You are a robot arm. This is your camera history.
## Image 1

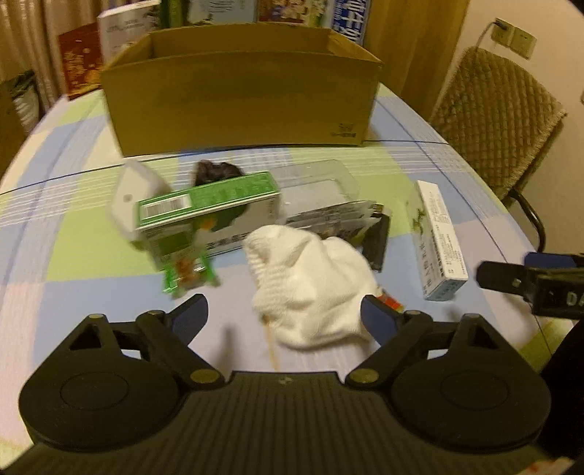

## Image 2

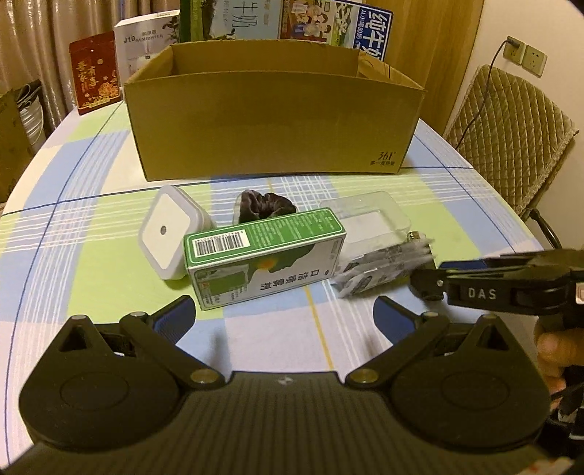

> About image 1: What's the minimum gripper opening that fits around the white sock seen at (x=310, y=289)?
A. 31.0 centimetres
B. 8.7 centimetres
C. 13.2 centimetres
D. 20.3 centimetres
B. 8.7 centimetres
